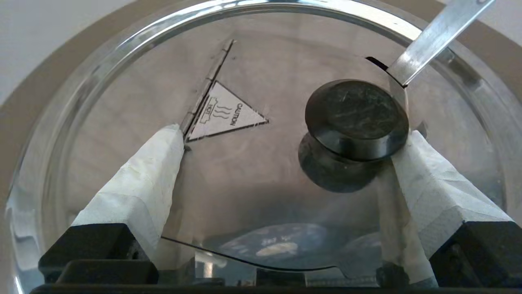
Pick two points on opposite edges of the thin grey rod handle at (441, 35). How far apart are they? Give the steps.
Actual size ≈ 1.5 cm
Opposite edges: (430, 23), (449, 43)
Apparent size = √((449 − 430)² + (43 − 23)²) = 28 px
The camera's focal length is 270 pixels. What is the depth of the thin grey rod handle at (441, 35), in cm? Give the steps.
Depth = focal length × actual size / apparent size = 270 × 1.5 / 28 = 14.5 cm
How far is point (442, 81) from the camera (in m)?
0.16
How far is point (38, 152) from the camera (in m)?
0.13
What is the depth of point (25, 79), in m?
0.16
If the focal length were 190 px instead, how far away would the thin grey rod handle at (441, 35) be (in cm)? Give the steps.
Depth = focal length × actual size / apparent size = 190 × 1.5 / 28 = 10.2 cm
